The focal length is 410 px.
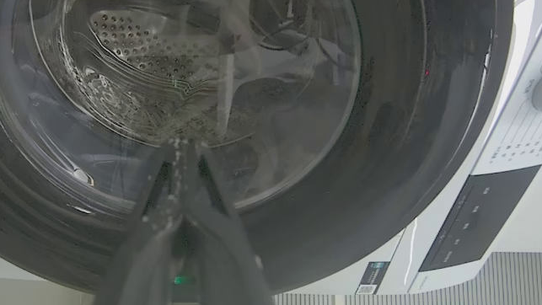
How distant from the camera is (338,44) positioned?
339 mm

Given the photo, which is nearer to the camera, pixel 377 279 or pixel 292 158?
pixel 292 158

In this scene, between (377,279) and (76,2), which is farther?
(377,279)

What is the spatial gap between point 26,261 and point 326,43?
366 mm

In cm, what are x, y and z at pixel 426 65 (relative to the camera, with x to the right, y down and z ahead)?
(11.3, -6.5, 32.6)

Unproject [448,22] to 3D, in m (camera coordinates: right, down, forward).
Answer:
(0.122, -0.091, 0.306)

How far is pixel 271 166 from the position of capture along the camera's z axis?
417mm

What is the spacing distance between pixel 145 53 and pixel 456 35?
253 mm

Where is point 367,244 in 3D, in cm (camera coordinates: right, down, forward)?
(9.0, 8.7, 42.1)

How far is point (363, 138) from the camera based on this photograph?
0.370 metres

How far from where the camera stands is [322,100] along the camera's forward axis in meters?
0.375

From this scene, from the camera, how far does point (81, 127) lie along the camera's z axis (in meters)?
0.400

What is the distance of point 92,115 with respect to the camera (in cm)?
40.0

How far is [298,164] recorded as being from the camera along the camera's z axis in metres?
0.406

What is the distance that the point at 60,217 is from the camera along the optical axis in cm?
39.5

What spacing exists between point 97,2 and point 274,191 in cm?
24.4

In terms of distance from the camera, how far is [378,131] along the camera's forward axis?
0.362m

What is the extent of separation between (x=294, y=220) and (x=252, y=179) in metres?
0.056

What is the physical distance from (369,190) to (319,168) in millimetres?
47

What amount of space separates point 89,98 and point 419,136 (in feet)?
0.992
